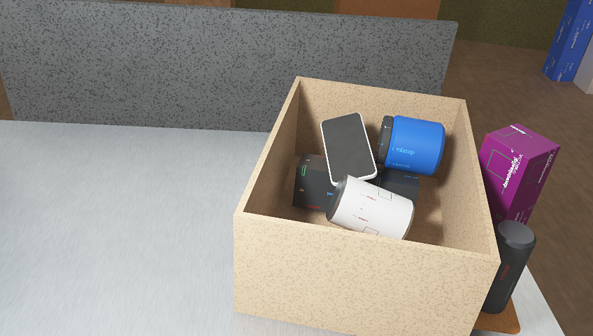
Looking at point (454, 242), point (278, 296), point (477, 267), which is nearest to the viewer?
point (477, 267)

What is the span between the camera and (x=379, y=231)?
684 mm

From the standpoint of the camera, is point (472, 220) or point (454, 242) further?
point (454, 242)

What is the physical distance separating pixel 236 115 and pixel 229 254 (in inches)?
22.86

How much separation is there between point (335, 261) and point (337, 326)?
0.117 meters

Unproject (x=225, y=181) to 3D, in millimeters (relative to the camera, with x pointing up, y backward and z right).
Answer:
(-25, -899, -130)

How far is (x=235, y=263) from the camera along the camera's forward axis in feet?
1.996

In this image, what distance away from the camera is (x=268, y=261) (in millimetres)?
596

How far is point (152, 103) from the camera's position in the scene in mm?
1238

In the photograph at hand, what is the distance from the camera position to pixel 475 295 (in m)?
0.564

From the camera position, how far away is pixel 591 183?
8.075 ft

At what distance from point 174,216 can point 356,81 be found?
0.609 metres

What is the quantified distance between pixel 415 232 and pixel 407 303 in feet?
0.774

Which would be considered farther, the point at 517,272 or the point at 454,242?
the point at 454,242

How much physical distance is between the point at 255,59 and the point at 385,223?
64.0cm

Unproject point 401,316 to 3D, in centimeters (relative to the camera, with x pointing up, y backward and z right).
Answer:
(-18.4, -60.7, 13.0)

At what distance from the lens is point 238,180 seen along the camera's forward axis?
0.905 metres

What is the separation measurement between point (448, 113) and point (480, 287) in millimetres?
392

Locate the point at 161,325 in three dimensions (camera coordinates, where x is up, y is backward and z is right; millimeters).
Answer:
(-205, -636, -175)

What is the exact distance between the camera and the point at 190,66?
1182mm

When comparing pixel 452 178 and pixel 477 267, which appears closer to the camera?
pixel 477 267

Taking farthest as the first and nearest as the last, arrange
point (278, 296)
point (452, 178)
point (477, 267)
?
point (452, 178) → point (278, 296) → point (477, 267)

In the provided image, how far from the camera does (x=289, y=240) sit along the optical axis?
1.870 ft
